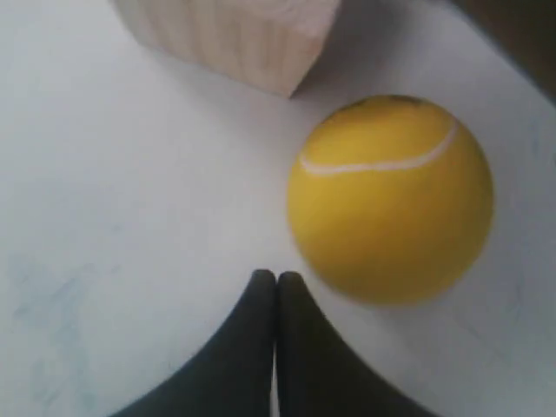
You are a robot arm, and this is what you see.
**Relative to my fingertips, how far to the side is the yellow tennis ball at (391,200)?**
3.0 cm right, roughly.

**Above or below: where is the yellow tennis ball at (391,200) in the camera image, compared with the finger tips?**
The yellow tennis ball at (391,200) appears above the finger tips in the camera image.

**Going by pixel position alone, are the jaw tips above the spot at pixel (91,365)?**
Yes.

